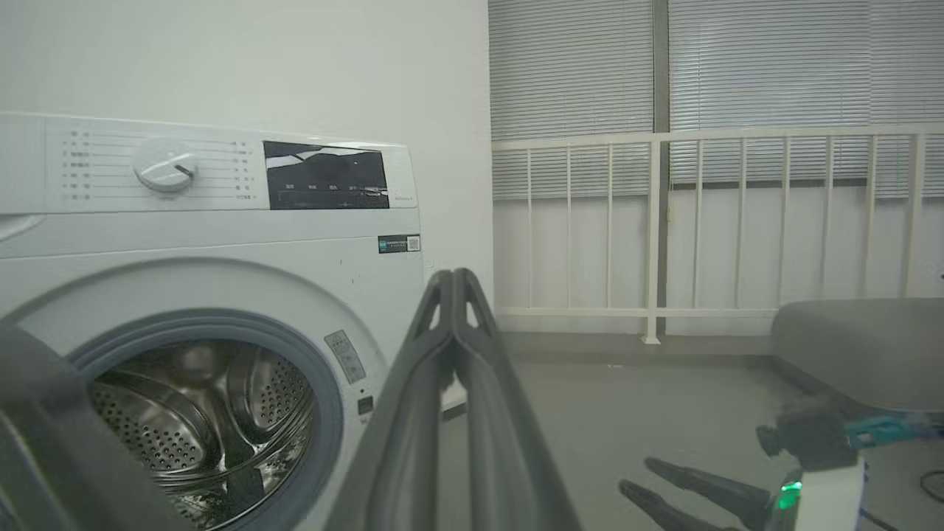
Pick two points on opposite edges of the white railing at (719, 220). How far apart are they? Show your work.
True size ≈ 99.7 cm
Opposite edges: (717, 129), (722, 317)
Apparent size = √((722 - 717)² + (317 - 129)²) = 188 px
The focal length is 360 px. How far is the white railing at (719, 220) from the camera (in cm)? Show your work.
Distance = focal length × true size / apparent size = 360 × 99.7 / 188 = 190.9 cm
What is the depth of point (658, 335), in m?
2.038
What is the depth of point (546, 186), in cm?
196.8
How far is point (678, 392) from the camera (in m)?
1.462
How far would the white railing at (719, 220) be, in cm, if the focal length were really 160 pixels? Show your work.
Distance = focal length × true size / apparent size = 160 × 99.7 / 188 = 84.9 cm
